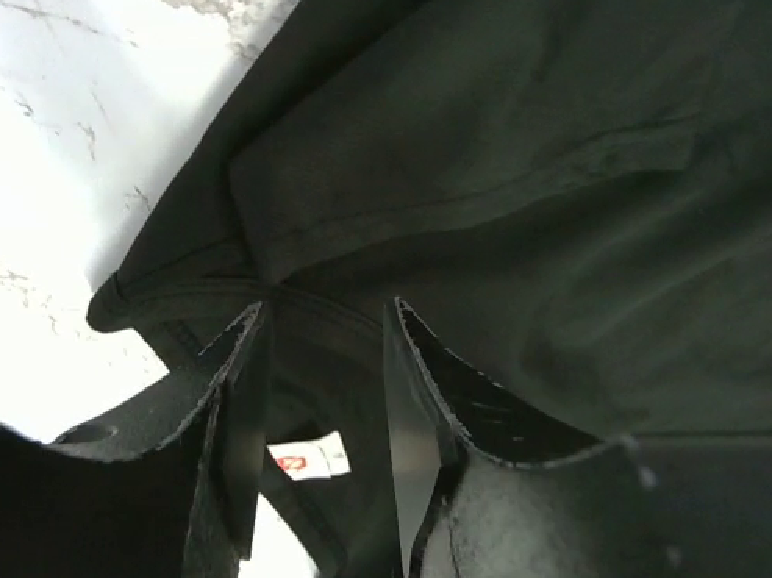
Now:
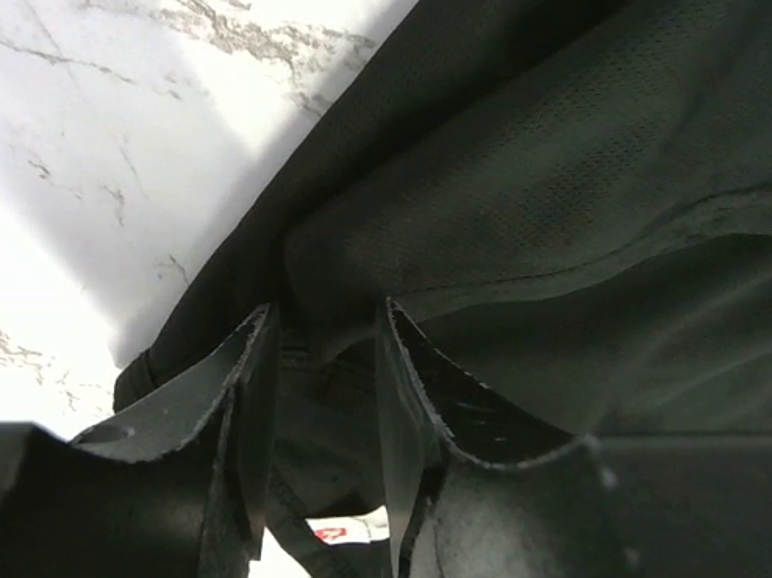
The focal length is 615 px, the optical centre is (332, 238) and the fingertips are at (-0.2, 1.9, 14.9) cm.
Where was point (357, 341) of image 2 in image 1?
[301, 267]
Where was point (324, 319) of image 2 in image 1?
[269, 245]
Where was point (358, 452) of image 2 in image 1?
[312, 382]
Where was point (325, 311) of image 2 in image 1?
[270, 237]
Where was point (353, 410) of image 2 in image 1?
[299, 331]
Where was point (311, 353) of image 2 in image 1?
[261, 279]
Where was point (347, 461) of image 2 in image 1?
[302, 391]
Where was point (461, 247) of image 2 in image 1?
[379, 174]
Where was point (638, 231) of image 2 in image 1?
[532, 157]
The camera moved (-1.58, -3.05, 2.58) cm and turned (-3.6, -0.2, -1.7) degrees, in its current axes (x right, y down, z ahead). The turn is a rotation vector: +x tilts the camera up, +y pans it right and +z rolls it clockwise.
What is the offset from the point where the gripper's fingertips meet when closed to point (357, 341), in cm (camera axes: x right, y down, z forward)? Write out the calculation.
Same point in image 1: (301, 267)
Lens distortion: small
Without the rotation = (301, 267) rotated by (3.6, 0.2, 1.7) degrees = (303, 227)
Parallax in y = 227 - 341 = -114 px
Pixels from centre = 227 - 238 = -11 px
Depth = (focal length * move down - pixels from centre * move ahead) / parallax = (615 * (-3.05) - (-11) * 2.58) / (-114) = (-1875.75 - (-28.38)) / (-114) = -1847.37 / (-114) = 16.2 cm
Right of the camera = (x - centre x) * depth / focal length = (357 - 332) * 16.2 / 615 = 0.7 cm
Down from the camera = (y - centre y) * depth / focal length = (341 - 238) * 16.2 / 615 = 2.7 cm
From the fingertips = (right, down, depth) - fingertips = (0.7, 2.7, 16.2) - (-0.2, 1.9, 14.9) = (0.9, 0.8, 1.3) cm
Would closing now pinch that exact spot? maybe
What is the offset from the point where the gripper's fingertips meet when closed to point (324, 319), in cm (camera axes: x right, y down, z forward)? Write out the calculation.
Same point in image 1: (269, 245)
Lens distortion: small
Without the rotation = (269, 245) rotated by (3.6, 0.2, 1.7) degrees = (271, 204)
Parallax in y = 204 - 319 = -115 px
Pixels from centre = 204 - 238 = -34 px
Depth = (focal length * move down - pixels from centre * move ahead) / parallax = (615 * (-3.05) - (-34) * 2.58) / (-115) = (-1875.75 - (-87.72)) / (-115) = -1788.03 / (-115) = 15.5 cm
Right of the camera = (x - centre x) * depth / focal length = (324 - 332) * 15.5 / 615 = -0.2 cm
Down from the camera = (y - centre y) * depth / focal length = (319 - 238) * 15.5 / 615 = 2.0 cm
From the fingertips = (right, down, depth) - fingertips = (-0.2, 2.0, 15.5) - (-0.2, 1.9, 14.9) = (0.0, 0.1, 0.6) cm
Would closing now pinch that exact spot? yes
